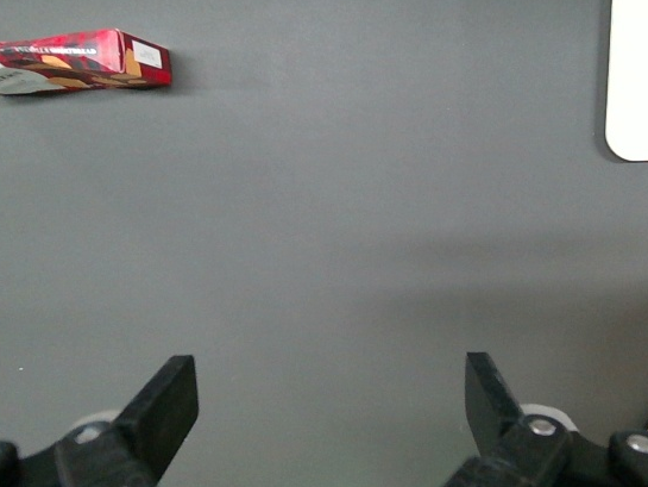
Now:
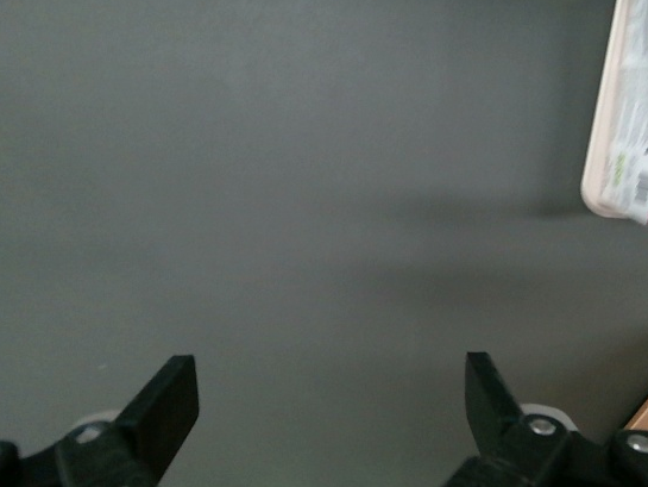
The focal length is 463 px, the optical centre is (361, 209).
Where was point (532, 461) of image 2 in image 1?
on the gripper
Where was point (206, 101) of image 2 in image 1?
[251, 100]
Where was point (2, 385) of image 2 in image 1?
[86, 387]
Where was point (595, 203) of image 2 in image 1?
[620, 150]
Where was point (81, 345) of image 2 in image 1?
[154, 343]
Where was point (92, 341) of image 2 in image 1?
[163, 337]
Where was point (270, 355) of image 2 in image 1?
[329, 333]
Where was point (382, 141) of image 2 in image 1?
[414, 116]
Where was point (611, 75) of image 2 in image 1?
[619, 30]
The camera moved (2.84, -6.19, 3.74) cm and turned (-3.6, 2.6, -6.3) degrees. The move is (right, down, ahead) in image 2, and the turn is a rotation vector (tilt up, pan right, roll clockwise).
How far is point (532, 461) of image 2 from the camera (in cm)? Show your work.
In image 1: it moves with the camera, so can't triangulate
Depth by eye ≈ 9.0 cm
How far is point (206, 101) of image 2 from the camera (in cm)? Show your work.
In image 1: (251, 100)
Lens distortion: small
Without the rotation = (251, 100) rotated by (3.6, -2.6, 6.3) degrees = (241, 54)
Parallax in y = 54 − 101 = -47 px
Pixels from centre = 54 − 209 = -155 px
Depth = (focal length × move down − pixels from centre × move ahead) ÷ parallax = (463 × (-6.19) − (-155) × 3.74) ÷ (-47) = (-2865.97 − (-579.7)) ÷ (-47) = -2286.27 ÷ (-47) = 48.6 cm
